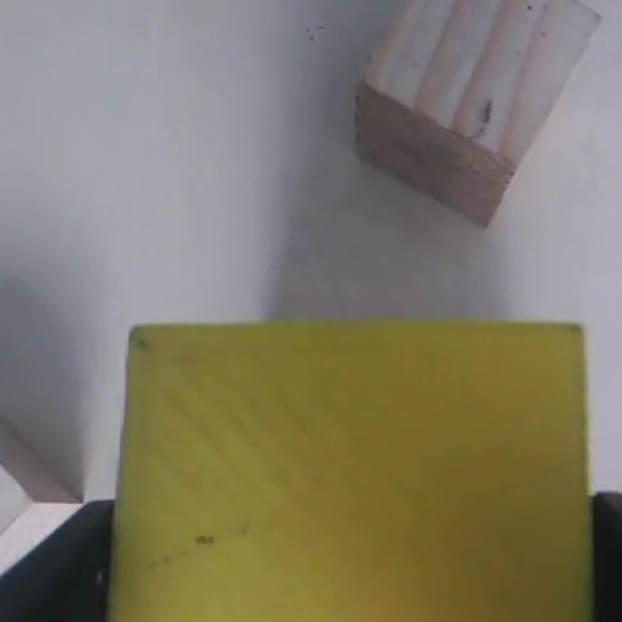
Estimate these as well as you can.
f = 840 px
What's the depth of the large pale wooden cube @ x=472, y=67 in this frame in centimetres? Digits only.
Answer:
22.9
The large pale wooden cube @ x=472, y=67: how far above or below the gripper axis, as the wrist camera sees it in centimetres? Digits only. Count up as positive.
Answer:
+5.8
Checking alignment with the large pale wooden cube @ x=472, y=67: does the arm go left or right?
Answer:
right
